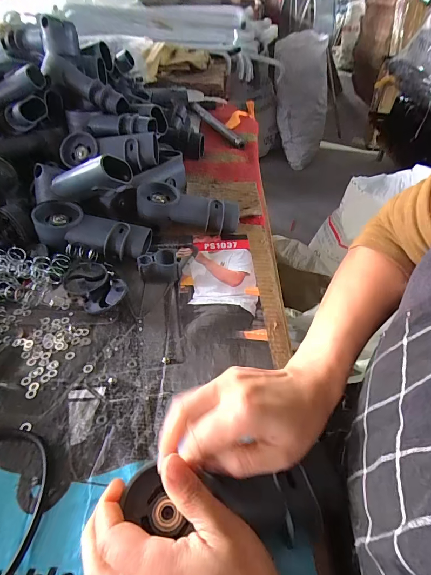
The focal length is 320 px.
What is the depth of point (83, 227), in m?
0.44
